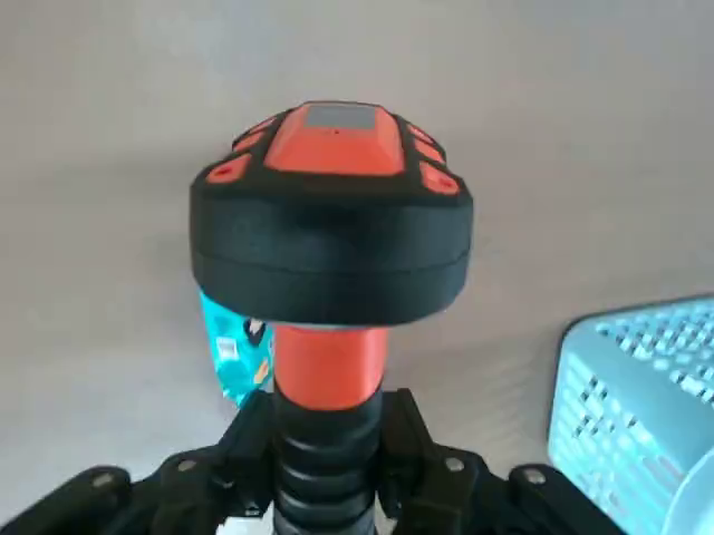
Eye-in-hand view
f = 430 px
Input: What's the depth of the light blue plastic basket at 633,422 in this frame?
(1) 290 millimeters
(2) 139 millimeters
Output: 1
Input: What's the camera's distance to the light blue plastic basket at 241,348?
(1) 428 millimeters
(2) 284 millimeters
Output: 2
